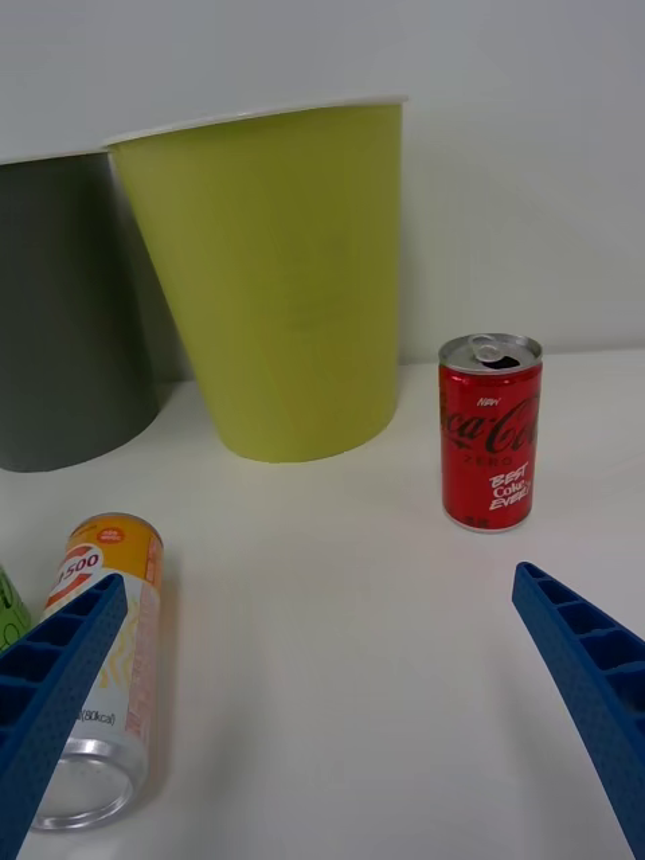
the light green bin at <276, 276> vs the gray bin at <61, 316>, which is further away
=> The gray bin.
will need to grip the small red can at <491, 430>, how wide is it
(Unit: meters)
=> 0.049 m.
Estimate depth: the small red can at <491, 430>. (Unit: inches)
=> 10.6 in.
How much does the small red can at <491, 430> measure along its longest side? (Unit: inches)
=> 4.4 in.
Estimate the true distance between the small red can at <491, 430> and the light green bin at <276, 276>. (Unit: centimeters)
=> 15.8 cm.
